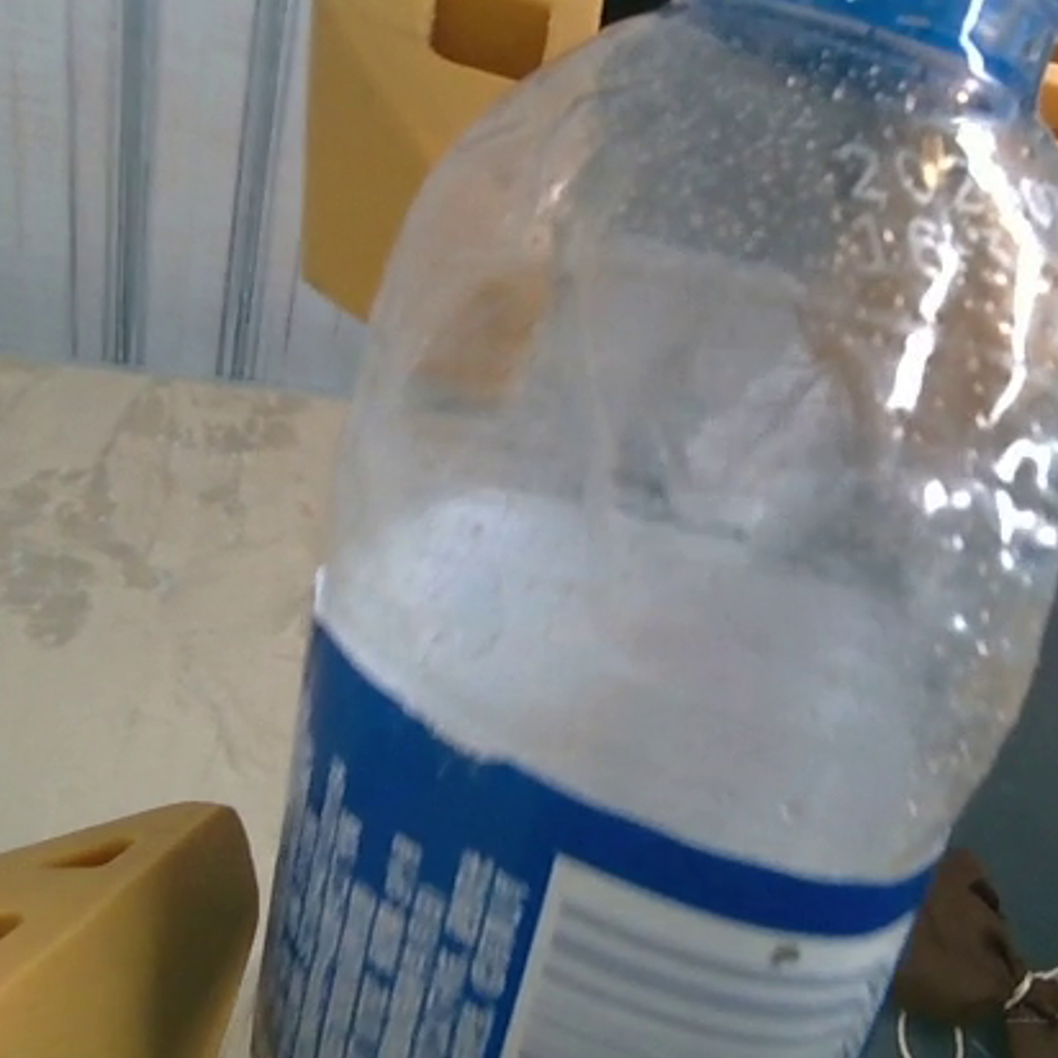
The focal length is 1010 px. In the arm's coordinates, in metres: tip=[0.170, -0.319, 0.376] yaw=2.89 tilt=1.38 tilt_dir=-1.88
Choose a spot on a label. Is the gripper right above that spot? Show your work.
Label: pixel (484, 933)
Spot straight below the gripper: (668, 836)
Error right in the image ~ -0.019 m
Error up in the image ~ -0.024 m
Image right, in the arm's axes = (cos(yaw), sin(yaw)) = (cos(2.89), sin(2.89)) = (-0.969, 0.249)
Image up, in the arm's axes = (-sin(yaw), cos(yaw)) = (-0.249, -0.969)
Move = error right * image right + error up * image up = -0.019 * (-0.969, 0.249) + (-0.024) * (-0.249, -0.969) = (0.024, 0.019) m
New position = tip + move = (0.170, -0.319) + (0.024, 0.019) = (0.194, -0.300) m
Length of the move = sqrt(0.024**2 + 0.019**2) = 0.031 m
Lined up (within 0.02 m)? 0.031 >= 0.02, so no
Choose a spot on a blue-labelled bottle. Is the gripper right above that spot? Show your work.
Blue-labelled bottle: pixel (735, 407)
Spot straight below the gripper: (668, 836)
Error right in the image ~ -0.014 m (measured parallel to the ground, though from here the point appears right of the landing spot)
Error up in the image ~ -0.011 m (measured parallel to the ground, though from here the point appears above the landing spot)
Image right, in the arm's axes = (cos(yaw), sin(yaw)) = (cos(2.89), sin(2.89)) = (-0.969, 0.249)
Image up, in the arm's axes = (-sin(yaw), cos(yaw)) = (-0.249, -0.969)
Move = error right * image right + error up * image up = -0.014 * (-0.969, 0.249) + (-0.011) * (-0.249, -0.969) = (0.016, 0.007) m
New position = tip + move = (0.170, -0.319) + (0.016, 0.007) = (0.186, -0.312) m
Length of the move = sqrt(0.016**2 + 0.007**2) = 0.017 m
Lined up (within 0.02 m)? 0.017 < 0.02, so yes
